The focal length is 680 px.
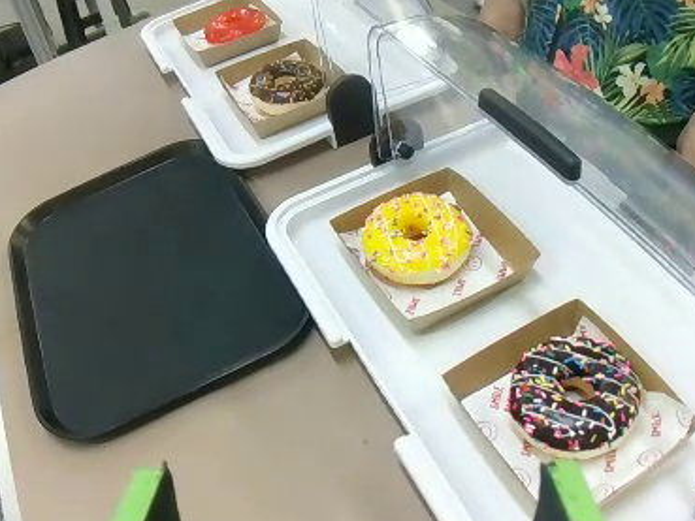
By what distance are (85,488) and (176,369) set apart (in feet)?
0.416

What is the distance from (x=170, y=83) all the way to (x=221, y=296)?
0.417 metres

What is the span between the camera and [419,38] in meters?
0.525

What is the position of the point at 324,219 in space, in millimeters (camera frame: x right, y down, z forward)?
(-21, -39, 639)

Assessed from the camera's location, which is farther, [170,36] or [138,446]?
[170,36]

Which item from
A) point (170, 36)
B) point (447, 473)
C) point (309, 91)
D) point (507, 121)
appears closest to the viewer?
point (507, 121)

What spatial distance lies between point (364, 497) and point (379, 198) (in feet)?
0.909

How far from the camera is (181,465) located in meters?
0.492

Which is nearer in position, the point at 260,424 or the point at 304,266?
the point at 260,424

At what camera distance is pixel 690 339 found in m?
0.491

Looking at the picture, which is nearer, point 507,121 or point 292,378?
point 507,121

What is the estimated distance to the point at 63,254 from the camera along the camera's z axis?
2.248 ft

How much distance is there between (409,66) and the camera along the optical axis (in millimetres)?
618

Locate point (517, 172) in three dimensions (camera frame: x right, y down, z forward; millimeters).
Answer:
(167, -87, 652)

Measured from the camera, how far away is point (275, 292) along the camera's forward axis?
0.599m

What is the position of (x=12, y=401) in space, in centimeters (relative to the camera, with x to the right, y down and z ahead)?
(-30.4, 12.8, 55.7)

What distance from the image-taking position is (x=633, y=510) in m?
0.406

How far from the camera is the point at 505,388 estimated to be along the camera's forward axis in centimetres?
48.3

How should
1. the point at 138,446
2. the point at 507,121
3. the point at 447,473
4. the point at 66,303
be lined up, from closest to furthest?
1. the point at 507,121
2. the point at 447,473
3. the point at 138,446
4. the point at 66,303

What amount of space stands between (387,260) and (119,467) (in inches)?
10.81

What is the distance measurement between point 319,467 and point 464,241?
0.724 ft

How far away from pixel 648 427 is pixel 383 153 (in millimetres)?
349

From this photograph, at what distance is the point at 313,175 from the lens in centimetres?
70.1
